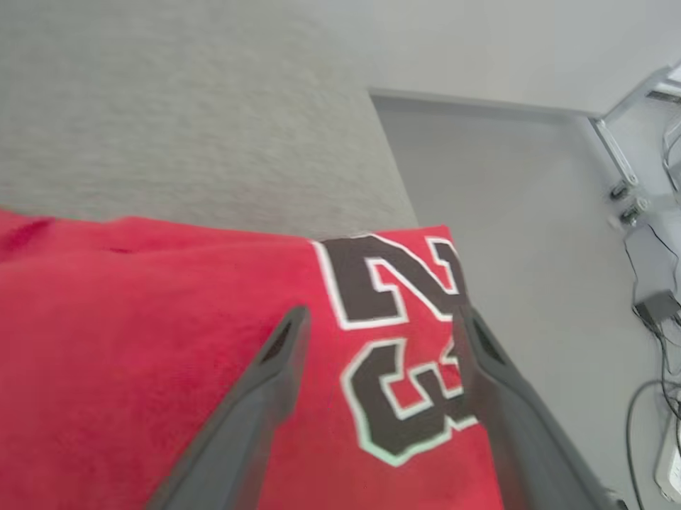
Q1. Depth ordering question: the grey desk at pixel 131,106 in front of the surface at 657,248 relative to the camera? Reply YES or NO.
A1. YES

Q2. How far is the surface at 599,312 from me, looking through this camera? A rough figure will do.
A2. 68 centimetres

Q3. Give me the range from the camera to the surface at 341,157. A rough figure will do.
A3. 26 centimetres

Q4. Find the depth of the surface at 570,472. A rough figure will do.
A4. 6 centimetres

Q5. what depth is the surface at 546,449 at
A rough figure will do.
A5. 6 centimetres

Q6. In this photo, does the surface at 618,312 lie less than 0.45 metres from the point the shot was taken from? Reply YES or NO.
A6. NO

